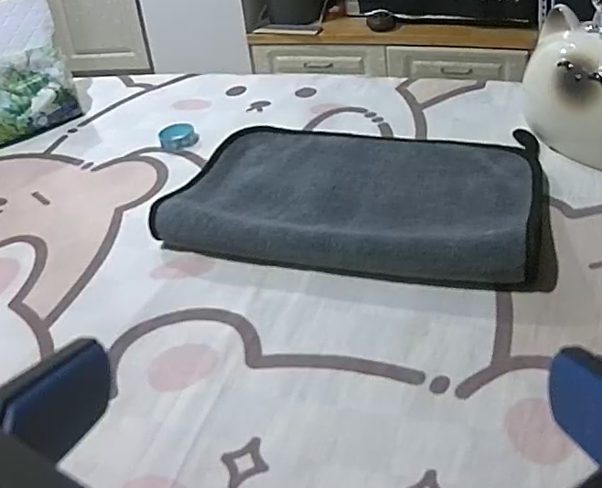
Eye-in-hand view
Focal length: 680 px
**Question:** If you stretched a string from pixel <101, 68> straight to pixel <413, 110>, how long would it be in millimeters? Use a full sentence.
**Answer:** Pixel <413, 110> lies at a distance from pixel <101, 68> of about 2320mm.

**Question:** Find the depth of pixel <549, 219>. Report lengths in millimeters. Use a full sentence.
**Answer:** Pixel <549, 219> sits 516mm from the camera.

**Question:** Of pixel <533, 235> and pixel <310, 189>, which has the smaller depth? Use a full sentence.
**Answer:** For pixel <533, 235> versus pixel <310, 189>, closer to the camera is pixel <533, 235>.

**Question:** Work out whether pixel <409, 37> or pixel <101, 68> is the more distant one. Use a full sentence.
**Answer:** Comparing pixel <101, 68> and pixel <409, 37>, the more distant object is pixel <101, 68>.

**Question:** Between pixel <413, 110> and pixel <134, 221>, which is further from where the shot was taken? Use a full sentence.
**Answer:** Of pixel <134, 221> and pixel <413, 110>, the one farther from the camera is pixel <413, 110>.

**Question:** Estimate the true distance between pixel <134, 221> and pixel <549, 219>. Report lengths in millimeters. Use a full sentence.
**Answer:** Measured point to point, pixel <134, 221> and pixel <549, 219> are 350mm apart.

